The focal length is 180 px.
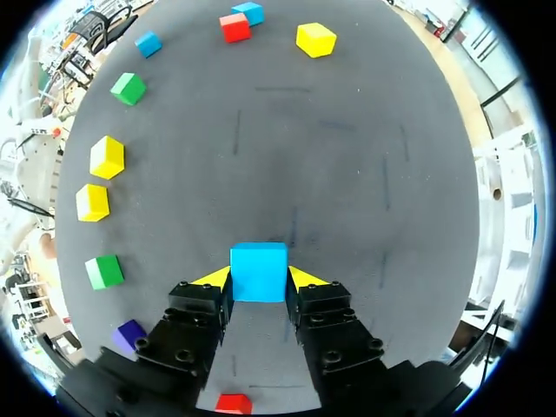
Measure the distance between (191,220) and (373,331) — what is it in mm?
200

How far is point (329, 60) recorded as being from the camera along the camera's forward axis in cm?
14.9

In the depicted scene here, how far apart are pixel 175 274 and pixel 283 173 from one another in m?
0.124

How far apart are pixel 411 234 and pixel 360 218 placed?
0.203ft

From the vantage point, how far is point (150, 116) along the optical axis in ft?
0.495

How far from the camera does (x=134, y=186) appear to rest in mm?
144

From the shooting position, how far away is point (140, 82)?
0.142 meters

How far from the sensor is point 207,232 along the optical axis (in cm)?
13.8

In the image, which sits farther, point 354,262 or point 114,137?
point 114,137

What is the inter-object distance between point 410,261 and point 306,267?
10.6 centimetres

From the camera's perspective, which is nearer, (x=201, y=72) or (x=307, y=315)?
(x=307, y=315)

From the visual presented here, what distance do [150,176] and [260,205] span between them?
0.344ft

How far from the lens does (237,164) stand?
0.464ft

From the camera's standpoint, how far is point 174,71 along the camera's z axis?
0.156 m

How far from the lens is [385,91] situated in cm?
14.3

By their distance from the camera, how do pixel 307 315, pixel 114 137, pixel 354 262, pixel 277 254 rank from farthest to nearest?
pixel 114 137 > pixel 354 262 > pixel 277 254 > pixel 307 315

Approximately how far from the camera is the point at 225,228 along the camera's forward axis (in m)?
0.137

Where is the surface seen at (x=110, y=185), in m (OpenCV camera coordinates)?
(-0.168, -0.018, 0.146)

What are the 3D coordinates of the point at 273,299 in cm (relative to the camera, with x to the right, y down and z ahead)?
(0.4, 5.3, 9.1)

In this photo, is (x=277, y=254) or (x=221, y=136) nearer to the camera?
(x=277, y=254)

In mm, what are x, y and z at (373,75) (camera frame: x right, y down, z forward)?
(123, -146, 146)

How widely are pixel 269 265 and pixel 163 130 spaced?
15.4cm

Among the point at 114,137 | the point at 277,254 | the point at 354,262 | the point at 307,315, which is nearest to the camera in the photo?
the point at 307,315
